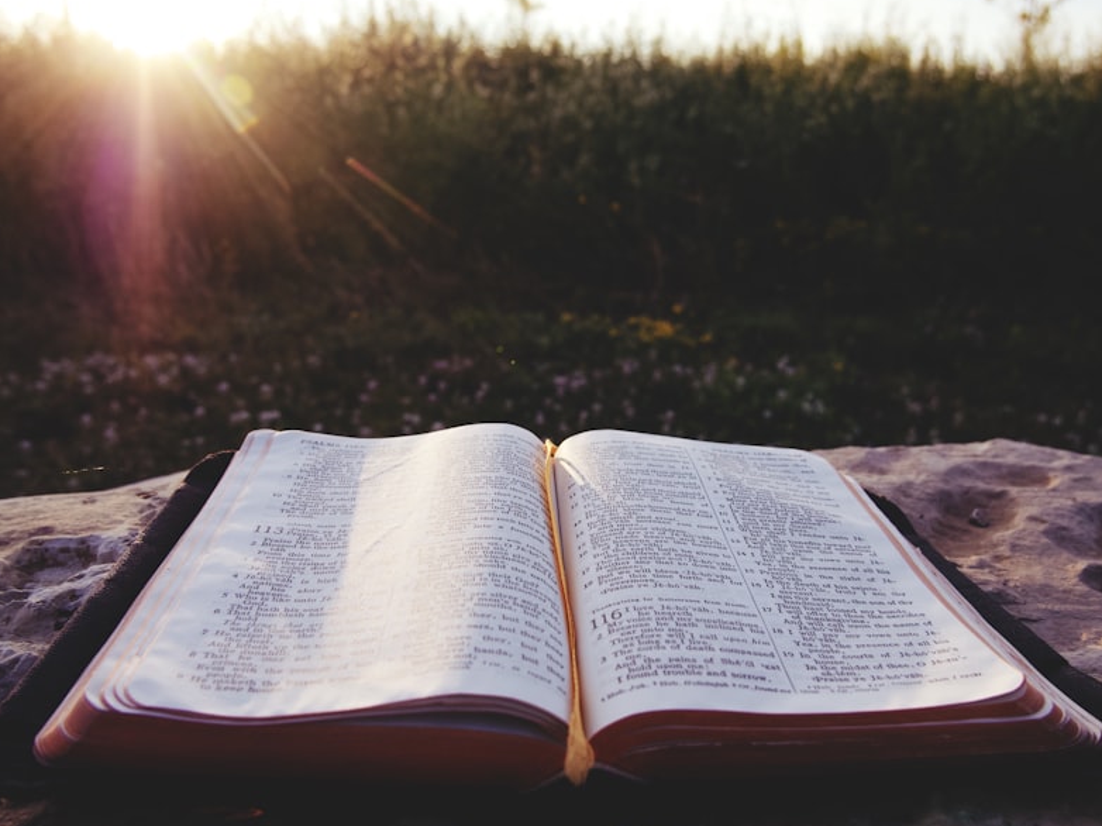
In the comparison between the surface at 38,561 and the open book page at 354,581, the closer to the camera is the open book page at 354,581.
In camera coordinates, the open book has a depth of 32 centimeters.
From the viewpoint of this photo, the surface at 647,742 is 28 centimeters away.
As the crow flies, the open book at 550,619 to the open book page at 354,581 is 6 centimeters.
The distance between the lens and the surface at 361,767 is 28 centimeters.
